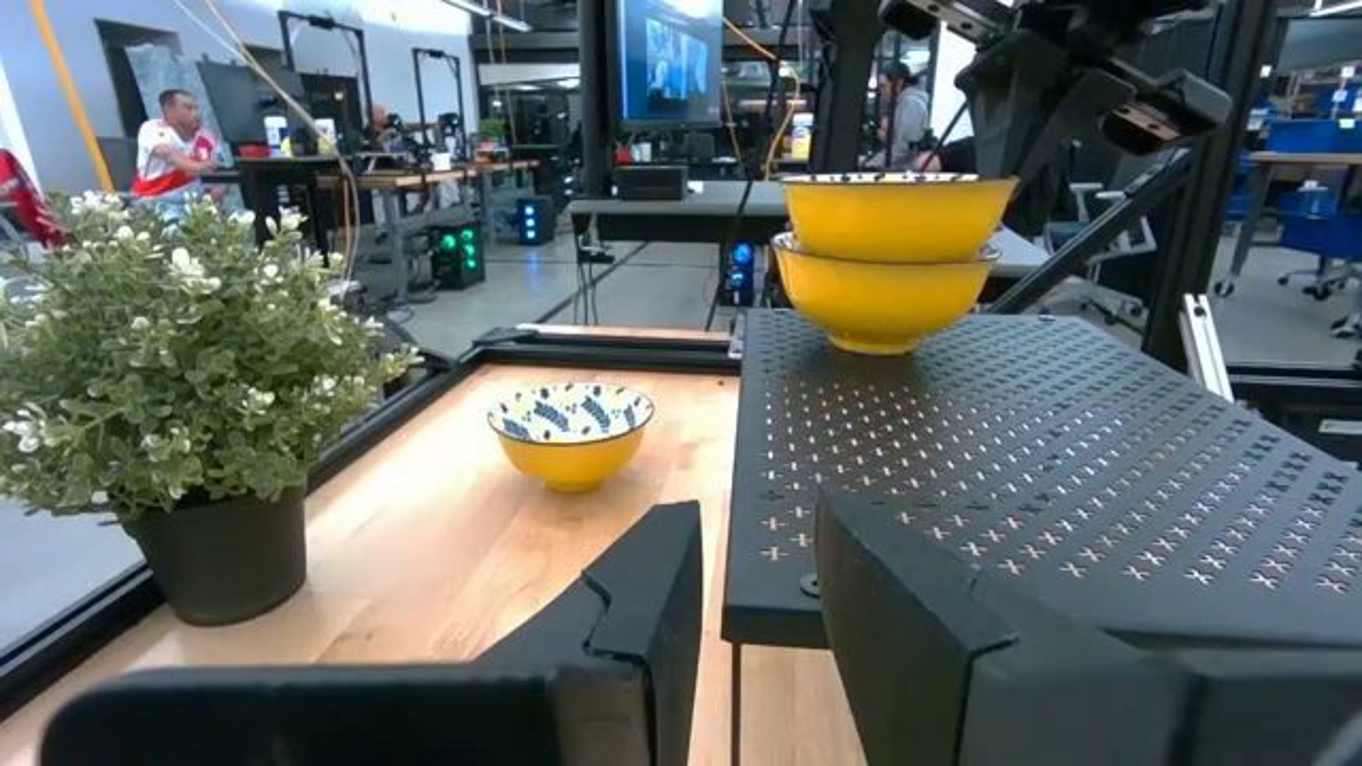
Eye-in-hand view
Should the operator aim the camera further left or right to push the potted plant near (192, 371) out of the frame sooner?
right

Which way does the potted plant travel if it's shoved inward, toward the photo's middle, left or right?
right

